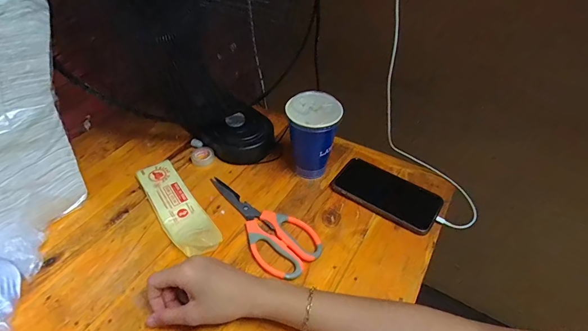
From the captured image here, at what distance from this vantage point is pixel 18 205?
42.6 centimetres

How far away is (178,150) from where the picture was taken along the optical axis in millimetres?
580

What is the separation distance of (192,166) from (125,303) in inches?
8.94

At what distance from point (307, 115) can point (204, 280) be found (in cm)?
23.4

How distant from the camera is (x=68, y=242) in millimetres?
452

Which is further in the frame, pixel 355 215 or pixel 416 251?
pixel 355 215

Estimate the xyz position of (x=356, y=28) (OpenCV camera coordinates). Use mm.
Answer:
(91, -201, 503)

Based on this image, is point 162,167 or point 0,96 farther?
point 162,167

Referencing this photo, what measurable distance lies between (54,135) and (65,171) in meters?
0.056

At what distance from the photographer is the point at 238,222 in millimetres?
474

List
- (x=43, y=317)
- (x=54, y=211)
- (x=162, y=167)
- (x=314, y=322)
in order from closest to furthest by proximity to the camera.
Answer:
(x=314, y=322) < (x=43, y=317) < (x=54, y=211) < (x=162, y=167)

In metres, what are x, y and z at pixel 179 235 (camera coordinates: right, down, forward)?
(-0.149, 0.091, 0.444)

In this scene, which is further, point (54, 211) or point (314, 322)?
point (54, 211)

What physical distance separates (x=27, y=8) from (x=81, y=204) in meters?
0.261

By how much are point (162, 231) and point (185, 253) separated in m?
0.053

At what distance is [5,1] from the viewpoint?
0.333 meters

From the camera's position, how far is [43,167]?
0.435 m

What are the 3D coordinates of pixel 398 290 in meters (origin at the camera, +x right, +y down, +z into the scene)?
(0.125, 0.149, 0.410)

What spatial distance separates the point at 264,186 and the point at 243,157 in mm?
64

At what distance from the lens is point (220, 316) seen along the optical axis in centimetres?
35.1

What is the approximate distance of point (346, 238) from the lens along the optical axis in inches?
18.25

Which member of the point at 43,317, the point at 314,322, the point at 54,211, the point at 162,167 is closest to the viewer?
the point at 314,322

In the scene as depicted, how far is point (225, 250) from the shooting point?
1.466ft
